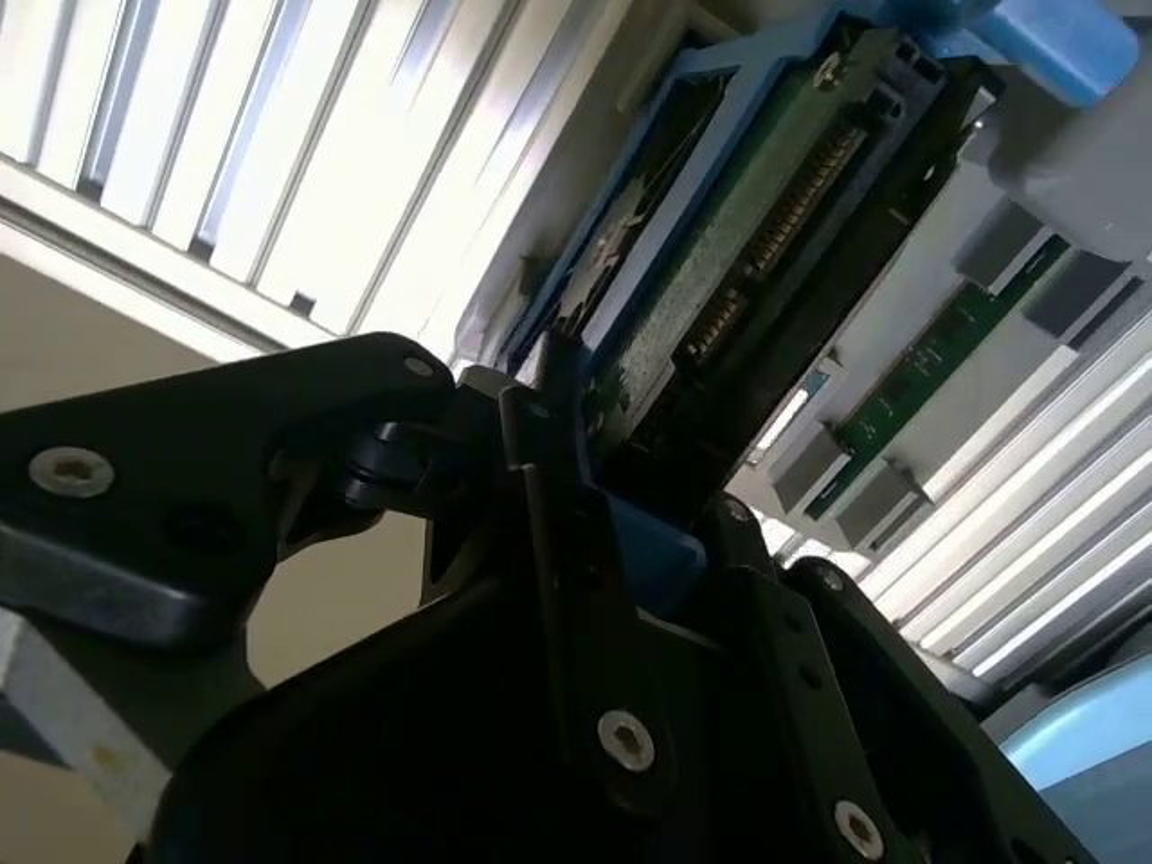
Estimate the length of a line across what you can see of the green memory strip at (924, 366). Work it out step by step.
Actual size ≈ 1.8 cm
Endpoints: (907, 351), (942, 383)
Size in pixels = √((942 − 907)² + (383 − 351)²) = 47 px
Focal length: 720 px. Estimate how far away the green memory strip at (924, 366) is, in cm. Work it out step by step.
Depth = focal length × actual size ÷ size in pixels = 720 × 1.8 ÷ 47 = 27.6 cm
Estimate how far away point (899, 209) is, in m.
0.11
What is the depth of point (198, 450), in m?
0.08
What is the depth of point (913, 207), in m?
0.11
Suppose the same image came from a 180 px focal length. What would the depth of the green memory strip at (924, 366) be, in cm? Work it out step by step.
Depth = focal length × actual size ÷ size in pixels = 180 × 1.8 ÷ 47 = 6.9 cm
